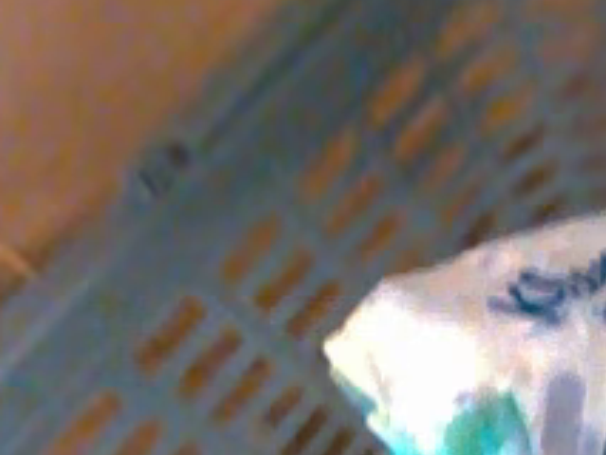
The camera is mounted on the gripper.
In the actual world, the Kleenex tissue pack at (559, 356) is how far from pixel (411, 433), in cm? 1.5 centimeters
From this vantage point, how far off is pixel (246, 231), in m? 0.313 meters
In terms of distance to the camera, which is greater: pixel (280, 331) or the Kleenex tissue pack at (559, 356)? pixel (280, 331)
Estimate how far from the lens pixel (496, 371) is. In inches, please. 3.2 inches
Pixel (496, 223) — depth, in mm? 393 millimeters
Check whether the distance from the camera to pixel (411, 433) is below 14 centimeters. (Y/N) Y
